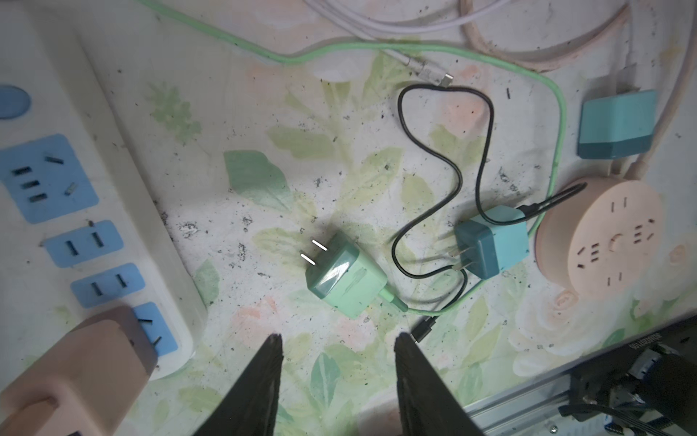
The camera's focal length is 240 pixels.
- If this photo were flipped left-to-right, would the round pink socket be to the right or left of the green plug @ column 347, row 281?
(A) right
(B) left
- (B)
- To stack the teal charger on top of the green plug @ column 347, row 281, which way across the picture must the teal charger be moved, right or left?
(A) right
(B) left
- (B)
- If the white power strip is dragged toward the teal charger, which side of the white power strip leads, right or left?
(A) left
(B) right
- (B)
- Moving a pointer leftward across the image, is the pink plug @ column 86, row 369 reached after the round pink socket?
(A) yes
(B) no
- (A)
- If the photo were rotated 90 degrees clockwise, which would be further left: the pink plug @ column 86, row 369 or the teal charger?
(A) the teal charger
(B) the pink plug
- (B)
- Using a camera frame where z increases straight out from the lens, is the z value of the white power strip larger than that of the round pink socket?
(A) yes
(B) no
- (B)
